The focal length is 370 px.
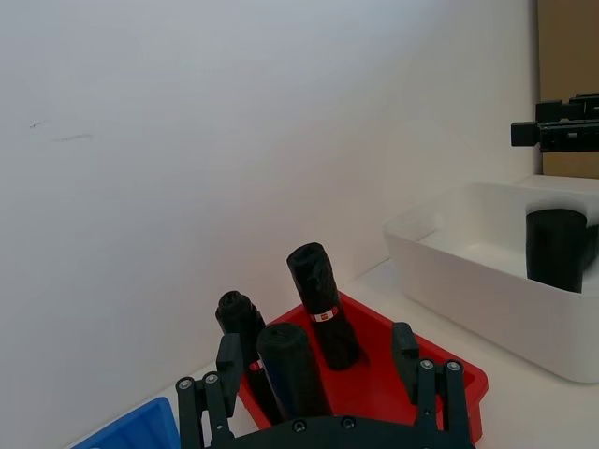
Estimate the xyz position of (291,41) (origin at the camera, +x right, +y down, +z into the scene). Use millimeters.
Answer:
(-13, -249, 515)

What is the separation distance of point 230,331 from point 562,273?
1.084ft

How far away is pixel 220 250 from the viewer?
0.519 metres

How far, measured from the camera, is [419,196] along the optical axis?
685mm

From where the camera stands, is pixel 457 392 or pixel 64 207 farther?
pixel 64 207

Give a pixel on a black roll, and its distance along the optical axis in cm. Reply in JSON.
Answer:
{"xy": [292, 369], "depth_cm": 27.5}

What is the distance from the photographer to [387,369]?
16.83 inches

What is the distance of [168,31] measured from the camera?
44.0cm

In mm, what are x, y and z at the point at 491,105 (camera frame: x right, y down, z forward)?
(383, -229, 735)

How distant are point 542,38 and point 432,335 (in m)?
0.662

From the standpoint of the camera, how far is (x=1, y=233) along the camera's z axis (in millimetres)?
395

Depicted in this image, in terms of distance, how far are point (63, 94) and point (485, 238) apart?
0.620 meters

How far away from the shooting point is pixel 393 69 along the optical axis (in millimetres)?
605

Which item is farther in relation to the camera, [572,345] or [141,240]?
[141,240]

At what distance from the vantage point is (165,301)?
49.4 cm

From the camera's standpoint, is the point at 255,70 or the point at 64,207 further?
the point at 255,70

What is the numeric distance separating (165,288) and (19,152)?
227 millimetres

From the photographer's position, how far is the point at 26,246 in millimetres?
408
